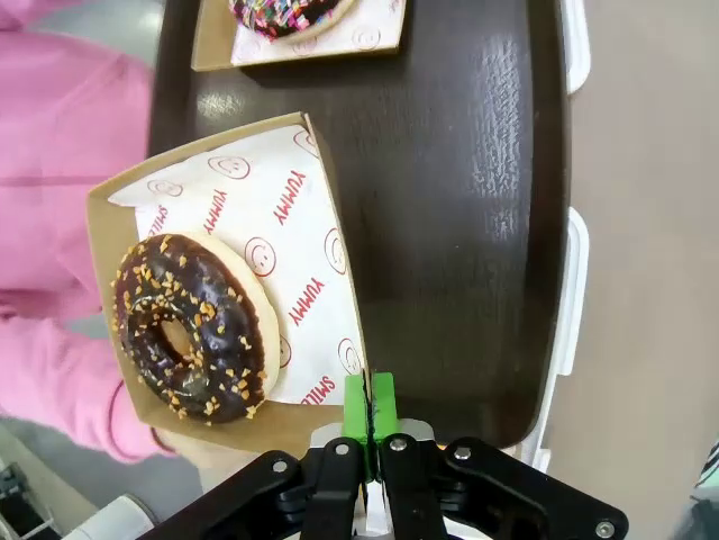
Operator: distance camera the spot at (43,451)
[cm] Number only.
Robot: 265.8
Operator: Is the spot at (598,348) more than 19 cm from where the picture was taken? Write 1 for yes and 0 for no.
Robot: 1
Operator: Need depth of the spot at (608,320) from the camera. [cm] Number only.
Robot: 38.3
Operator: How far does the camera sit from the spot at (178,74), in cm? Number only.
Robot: 26.2
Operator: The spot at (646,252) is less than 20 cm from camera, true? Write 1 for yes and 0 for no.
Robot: 0
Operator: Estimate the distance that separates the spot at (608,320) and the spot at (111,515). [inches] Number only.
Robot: 109.7
